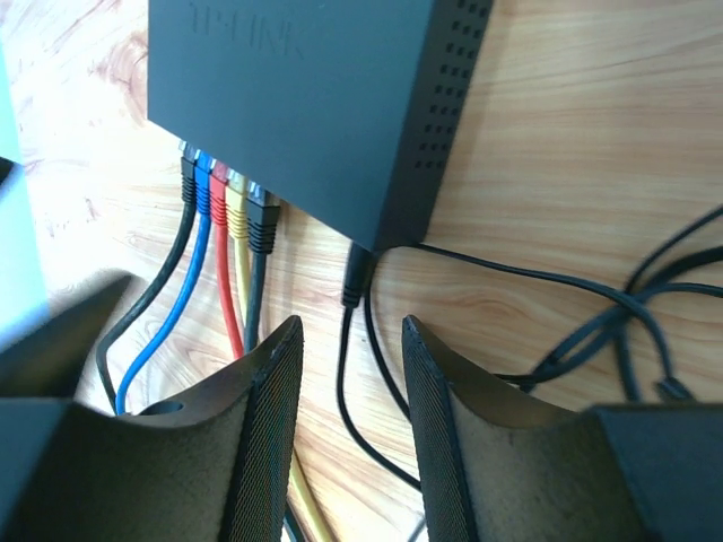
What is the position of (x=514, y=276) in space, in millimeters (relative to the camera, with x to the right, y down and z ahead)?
(44, 2, 120)

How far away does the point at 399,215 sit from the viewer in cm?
12.4

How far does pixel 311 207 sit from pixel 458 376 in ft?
0.236

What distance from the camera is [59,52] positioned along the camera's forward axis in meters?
0.386

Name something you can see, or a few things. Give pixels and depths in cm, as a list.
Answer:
- black power lead [354, 277]: 14.6 cm
- embossed lettering [247, 34]: 14.6 cm

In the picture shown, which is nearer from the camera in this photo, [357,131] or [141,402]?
[357,131]

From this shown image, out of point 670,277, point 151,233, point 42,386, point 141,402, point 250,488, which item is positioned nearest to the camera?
point 250,488

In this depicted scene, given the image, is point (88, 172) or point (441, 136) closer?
point (441, 136)

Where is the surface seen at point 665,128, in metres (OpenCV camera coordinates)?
(0.065, -0.030, 0.091)

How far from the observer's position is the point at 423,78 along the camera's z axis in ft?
0.348

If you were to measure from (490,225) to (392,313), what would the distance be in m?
0.049

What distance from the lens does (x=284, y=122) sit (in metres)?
0.140

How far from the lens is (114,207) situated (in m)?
0.349

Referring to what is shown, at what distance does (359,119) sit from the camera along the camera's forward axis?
118 millimetres

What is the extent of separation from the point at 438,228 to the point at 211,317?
0.170 m

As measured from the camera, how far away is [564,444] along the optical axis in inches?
1.57

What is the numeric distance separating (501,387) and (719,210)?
5.7 centimetres

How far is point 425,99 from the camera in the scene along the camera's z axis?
0.110m
